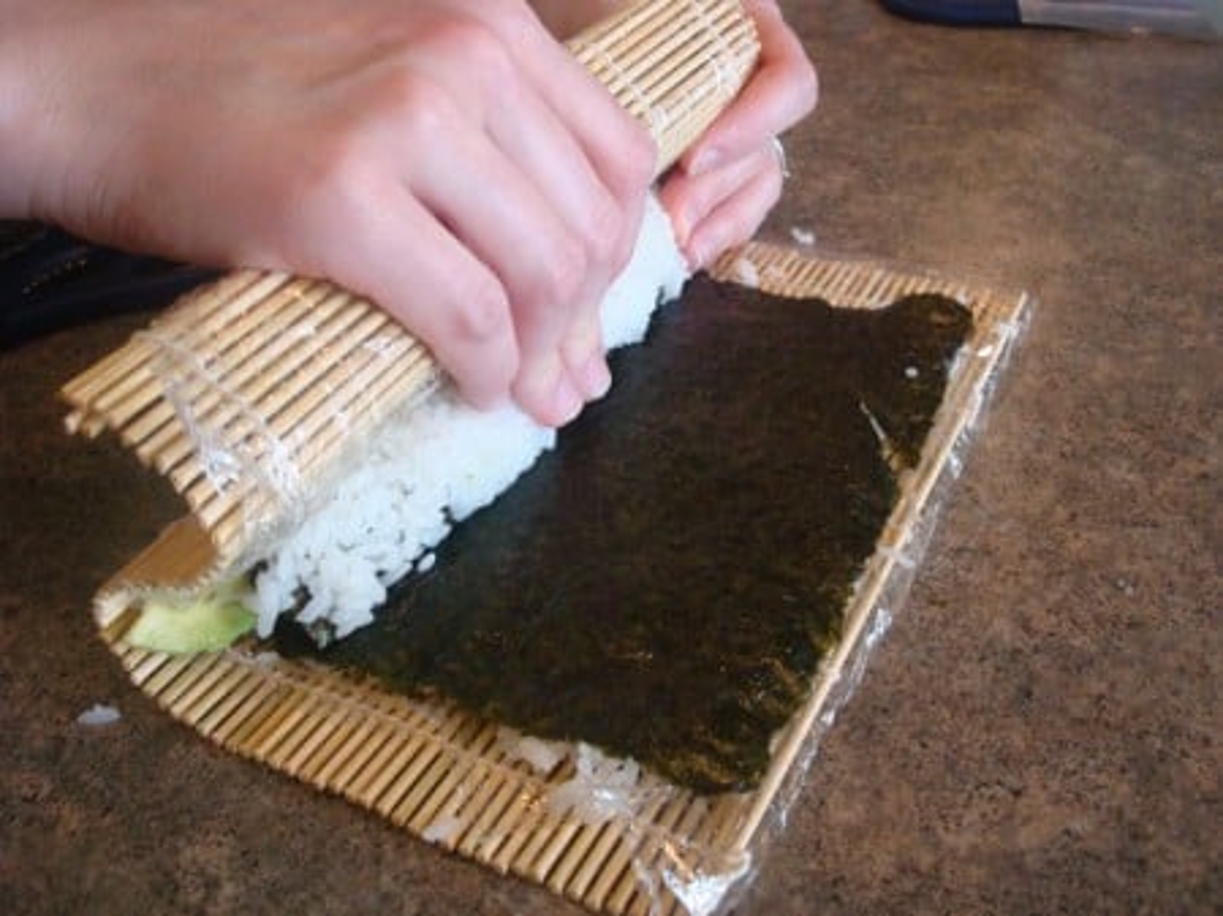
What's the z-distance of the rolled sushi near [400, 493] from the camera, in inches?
About 19.8 inches.
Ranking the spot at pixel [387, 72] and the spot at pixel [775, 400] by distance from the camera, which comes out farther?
The spot at pixel [775, 400].
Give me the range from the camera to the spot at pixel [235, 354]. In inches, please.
About 17.0 inches.
